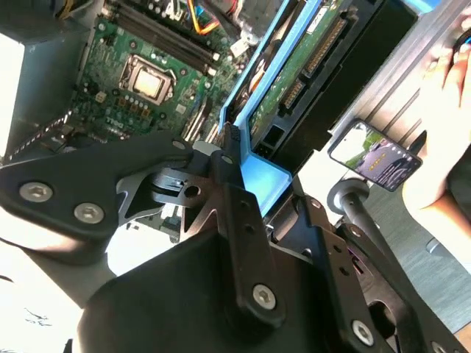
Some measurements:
Input: Looking at the phone located at 363,150, how wide is it, in centimetres?
Output: The phone located at 363,150: about 7.7 centimetres.
Input: How far from the camera would you say the phone located at 363,150 is, in centimetres?
Output: I'd estimate 48.9 centimetres.
